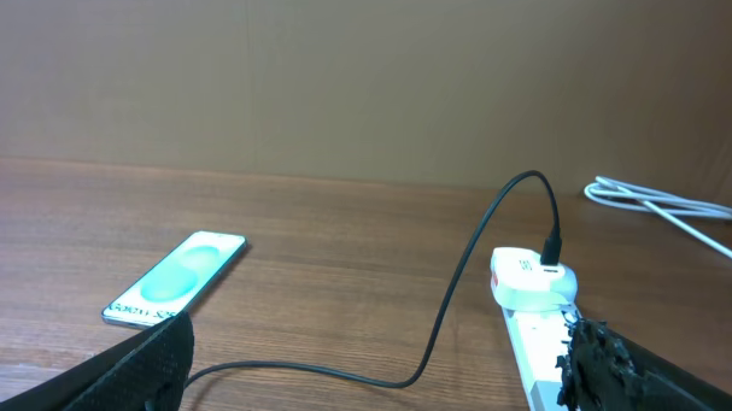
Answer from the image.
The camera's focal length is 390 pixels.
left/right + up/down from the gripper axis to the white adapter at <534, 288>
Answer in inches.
right by 5.0 in / down by 5.5 in

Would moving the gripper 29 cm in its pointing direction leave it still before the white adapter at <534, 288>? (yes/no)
no

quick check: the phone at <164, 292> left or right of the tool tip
left

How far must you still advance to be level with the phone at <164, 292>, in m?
0.218 m

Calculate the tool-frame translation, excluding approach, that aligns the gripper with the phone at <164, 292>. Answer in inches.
left by 8.0 in / down by 6.4 in

